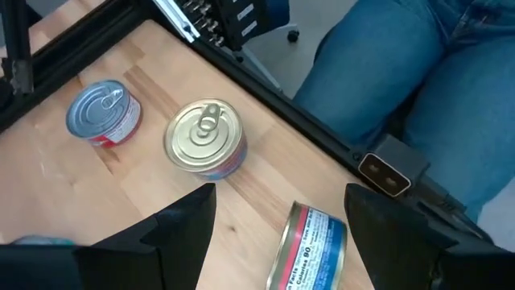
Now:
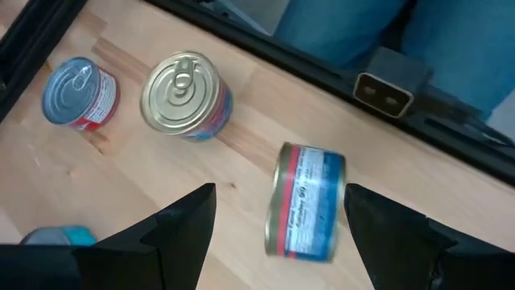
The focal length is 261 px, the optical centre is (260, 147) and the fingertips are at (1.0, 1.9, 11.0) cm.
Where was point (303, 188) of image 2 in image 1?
[308, 248]
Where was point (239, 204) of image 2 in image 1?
[236, 248]
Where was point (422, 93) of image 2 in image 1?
[418, 181]
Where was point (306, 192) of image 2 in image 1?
[311, 253]
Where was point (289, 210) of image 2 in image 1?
[293, 267]
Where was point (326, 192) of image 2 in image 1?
[328, 257]
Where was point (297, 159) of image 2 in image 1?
[305, 220]
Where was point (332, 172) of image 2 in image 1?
[335, 238]
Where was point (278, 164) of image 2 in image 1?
[288, 222]
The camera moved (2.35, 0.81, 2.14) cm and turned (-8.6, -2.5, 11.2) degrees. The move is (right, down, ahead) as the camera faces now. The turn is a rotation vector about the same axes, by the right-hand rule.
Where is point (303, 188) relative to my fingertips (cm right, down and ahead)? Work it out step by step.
Same point in image 1: (308, 248)
Lens distortion: small
Corrected for the turn = (308, 248) rotated by (8.6, 2.5, -11.2) degrees = (332, 194)
Parallax in x = 332 - 303 = 29 px
Pixels from centre = 332 - 260 = 72 px
Depth = (focal length × move right - pixels from centre × move ahead) / parallax = (261 × 2.35 - 72 × 2.14) / 29 = (613.35 - 154.08) / 29 = 459.27 / 29 = 15.8 cm
Right of the camera = (x - centre x) × depth / focal length = (303 - 260) × 15.8 / 261 = 2.6 cm
Down from the camera = (y - centre y) × depth / focal length = (188 - 147) × 15.8 / 261 = 2.5 cm
Offset = (right, down, depth) - fingertips = (2.6, 2.5, 15.8) - (1.0, 1.9, 11.0) = (1.6, 0.6, 4.8) cm
If I closed now, would that point be between the fingertips? no
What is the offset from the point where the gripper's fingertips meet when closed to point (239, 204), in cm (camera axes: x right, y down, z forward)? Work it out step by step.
Same point in image 1: (236, 248)
Lens distortion: small
Corrected for the turn = (236, 248) rotated by (8.6, 2.5, -11.2) degrees = (264, 207)
Parallax in x = 264 - 239 = 25 px
Pixels from centre = 264 - 260 = 4 px
Depth = (focal length × move right - pixels from centre × move ahead) / parallax = (261 × 2.35 - 4 × 2.14) / 25 = (613.35 - 8.56) / 25 = 604.79 / 25 = 24.2 cm
Right of the camera = (x - centre x) × depth / focal length = (239 - 260) × 24.2 / 261 = -1.9 cm
Down from the camera = (y - centre y) × depth / focal length = (204 - 147) × 24.2 / 261 = 5.3 cm
Offset = (right, down, depth) - fingertips = (-1.9, 5.3, 24.2) - (1.0, 1.9, 11.0) = (-2.9, 3.4, 13.2) cm
If I closed now, would that point be between the fingertips? no
